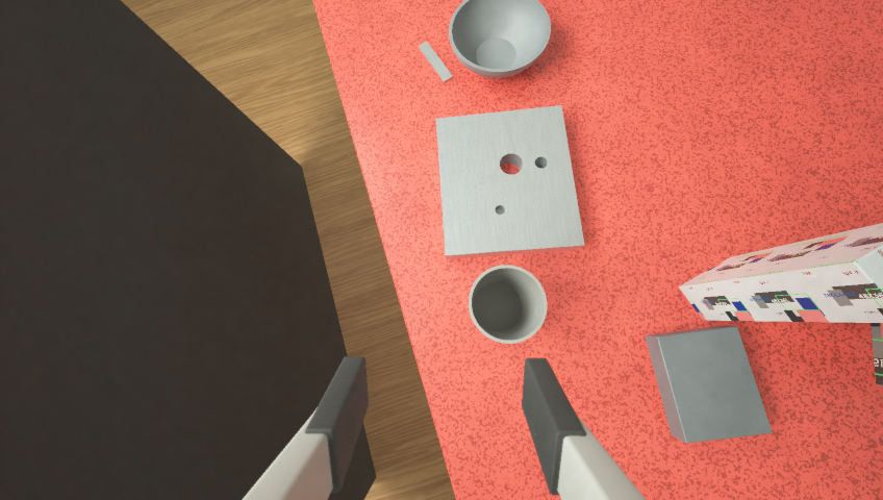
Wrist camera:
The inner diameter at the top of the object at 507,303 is 0.059 m.
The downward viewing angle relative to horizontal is 77 deg.
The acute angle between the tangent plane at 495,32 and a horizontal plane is 35 deg.
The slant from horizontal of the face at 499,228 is 0 deg.
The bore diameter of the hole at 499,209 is 0.011 m.
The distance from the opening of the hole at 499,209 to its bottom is 0.012 m.
